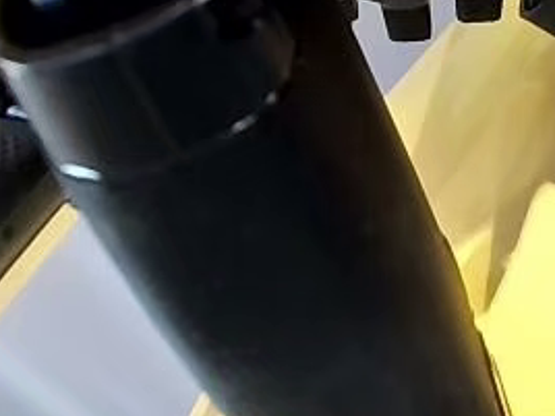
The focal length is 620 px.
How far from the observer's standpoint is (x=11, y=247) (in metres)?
0.175

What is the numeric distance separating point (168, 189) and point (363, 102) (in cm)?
1.9

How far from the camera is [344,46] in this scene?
5.6 cm

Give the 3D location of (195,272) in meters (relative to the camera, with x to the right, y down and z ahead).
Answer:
(-0.007, 0.006, 0.058)

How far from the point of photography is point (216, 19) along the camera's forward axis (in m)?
0.049

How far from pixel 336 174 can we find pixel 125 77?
18mm

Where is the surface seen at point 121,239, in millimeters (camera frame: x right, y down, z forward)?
(-13, 3, 59)

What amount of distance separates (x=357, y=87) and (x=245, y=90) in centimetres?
1.2

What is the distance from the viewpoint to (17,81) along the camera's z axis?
55mm

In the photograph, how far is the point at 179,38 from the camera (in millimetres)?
49

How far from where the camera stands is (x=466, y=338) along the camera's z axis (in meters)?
0.069

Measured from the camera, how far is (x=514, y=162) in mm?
164

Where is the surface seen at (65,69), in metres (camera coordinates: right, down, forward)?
(-0.015, -0.010, 0.051)

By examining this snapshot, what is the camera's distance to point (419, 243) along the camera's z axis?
2.45 inches

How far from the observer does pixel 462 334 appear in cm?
6.8

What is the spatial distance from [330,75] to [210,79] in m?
0.010
